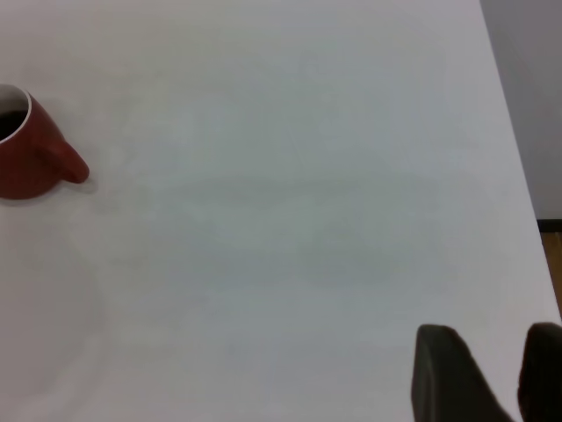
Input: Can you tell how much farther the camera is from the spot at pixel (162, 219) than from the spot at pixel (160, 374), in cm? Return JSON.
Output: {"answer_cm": 7.7}
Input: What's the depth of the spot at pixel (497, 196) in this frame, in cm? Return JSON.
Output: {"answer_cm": 55.4}
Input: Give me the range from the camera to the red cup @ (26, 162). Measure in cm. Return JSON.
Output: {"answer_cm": 49.1}
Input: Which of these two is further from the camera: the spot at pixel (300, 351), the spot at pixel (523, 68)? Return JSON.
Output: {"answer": "spot at pixel (523, 68)"}
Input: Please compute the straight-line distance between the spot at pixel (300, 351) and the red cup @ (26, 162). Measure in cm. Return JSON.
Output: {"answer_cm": 30.1}
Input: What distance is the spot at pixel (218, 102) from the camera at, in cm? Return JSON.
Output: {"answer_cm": 61.9}
